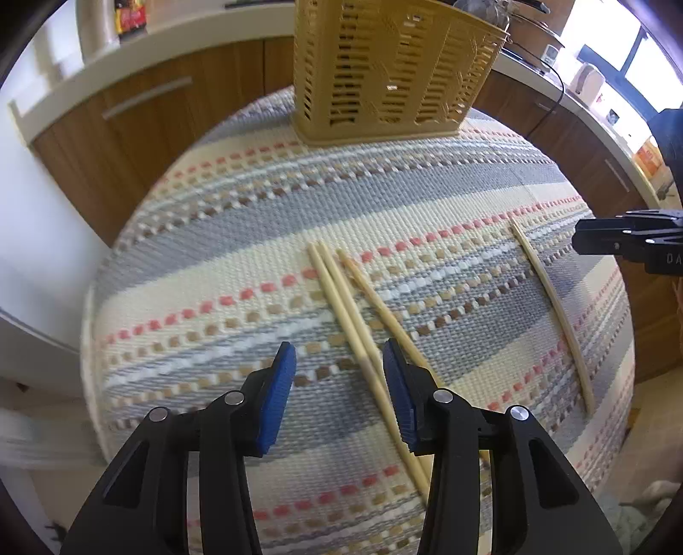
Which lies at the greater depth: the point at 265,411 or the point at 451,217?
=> point at 451,217
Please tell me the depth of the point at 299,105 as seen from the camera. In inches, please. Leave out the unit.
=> 7.4
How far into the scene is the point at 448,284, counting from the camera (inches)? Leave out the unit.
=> 6.5
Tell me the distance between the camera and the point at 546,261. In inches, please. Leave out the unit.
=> 7.5
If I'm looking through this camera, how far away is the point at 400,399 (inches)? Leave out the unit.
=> 3.3
